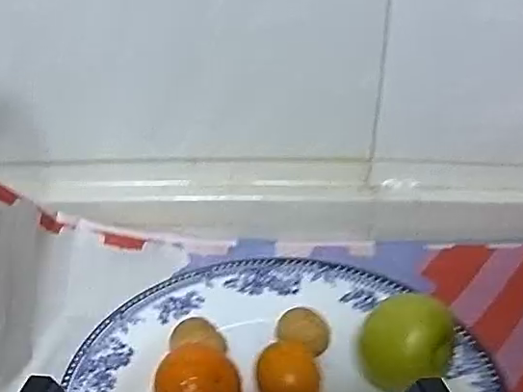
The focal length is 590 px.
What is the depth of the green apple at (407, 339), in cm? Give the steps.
Actual span ≈ 5.2 cm
Opposite edges: (357, 361), (455, 319)
Apparent span = √((455 − 357)² + (361 − 319)²) = 107 px
Depth = focal length × actual span ÷ apparent span = 590 × 5.2 ÷ 107 = 28.7 cm
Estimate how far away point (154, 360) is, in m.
0.298
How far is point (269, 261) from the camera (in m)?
0.355
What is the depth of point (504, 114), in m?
0.341
